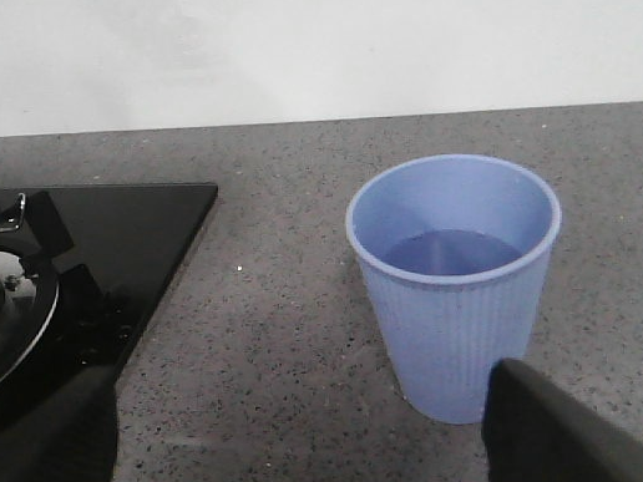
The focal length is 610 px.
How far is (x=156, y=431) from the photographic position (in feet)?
1.044

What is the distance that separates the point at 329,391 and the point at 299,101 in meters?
0.300

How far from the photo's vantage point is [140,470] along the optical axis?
302mm

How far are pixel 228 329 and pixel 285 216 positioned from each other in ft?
0.364

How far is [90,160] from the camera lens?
1.836 feet

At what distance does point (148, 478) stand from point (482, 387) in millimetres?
165

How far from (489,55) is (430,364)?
309 millimetres

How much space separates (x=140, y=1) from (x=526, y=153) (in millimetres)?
333

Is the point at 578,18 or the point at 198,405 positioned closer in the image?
the point at 198,405

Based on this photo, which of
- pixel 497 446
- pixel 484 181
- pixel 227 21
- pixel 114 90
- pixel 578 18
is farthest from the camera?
pixel 114 90

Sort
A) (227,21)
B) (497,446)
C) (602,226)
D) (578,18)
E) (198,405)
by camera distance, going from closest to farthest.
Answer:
(497,446) → (198,405) → (602,226) → (578,18) → (227,21)

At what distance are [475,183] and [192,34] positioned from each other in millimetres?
337

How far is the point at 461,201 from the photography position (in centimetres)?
27.4

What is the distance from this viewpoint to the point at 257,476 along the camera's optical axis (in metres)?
0.288

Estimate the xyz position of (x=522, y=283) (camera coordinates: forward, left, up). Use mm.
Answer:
(223, -73, -15)

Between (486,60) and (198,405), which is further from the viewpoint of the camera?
(486,60)

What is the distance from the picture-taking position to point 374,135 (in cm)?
51.0

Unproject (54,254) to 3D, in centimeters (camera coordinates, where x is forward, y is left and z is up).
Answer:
(42.1, 18.5, -0.9)

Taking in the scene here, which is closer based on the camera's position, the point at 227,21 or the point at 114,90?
the point at 227,21

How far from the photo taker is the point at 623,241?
36.9 centimetres

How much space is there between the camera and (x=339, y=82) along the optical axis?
0.520m

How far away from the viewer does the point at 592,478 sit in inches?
3.10

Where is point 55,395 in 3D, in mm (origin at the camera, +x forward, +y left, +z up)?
(93, 41, -24)
